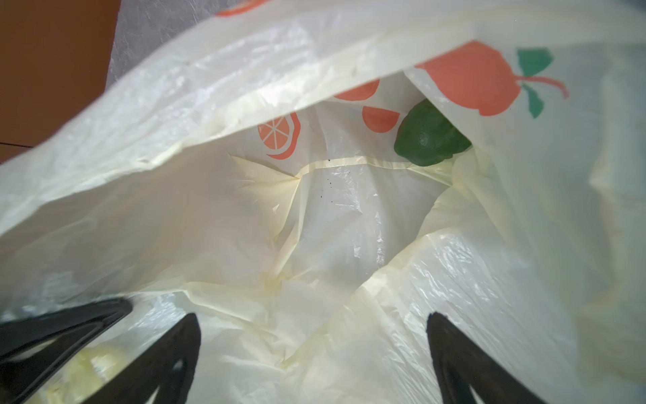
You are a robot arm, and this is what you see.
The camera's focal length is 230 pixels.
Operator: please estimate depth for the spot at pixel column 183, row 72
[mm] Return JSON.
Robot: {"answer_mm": 68}
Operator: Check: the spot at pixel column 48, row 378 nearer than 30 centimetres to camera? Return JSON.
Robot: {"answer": true}
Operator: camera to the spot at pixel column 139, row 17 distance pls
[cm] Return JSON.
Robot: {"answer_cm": 43.5}
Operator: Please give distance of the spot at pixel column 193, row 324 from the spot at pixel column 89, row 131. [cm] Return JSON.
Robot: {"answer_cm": 7.5}
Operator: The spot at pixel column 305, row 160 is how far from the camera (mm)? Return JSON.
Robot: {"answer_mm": 315}
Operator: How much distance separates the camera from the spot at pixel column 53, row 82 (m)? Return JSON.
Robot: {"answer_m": 0.439}
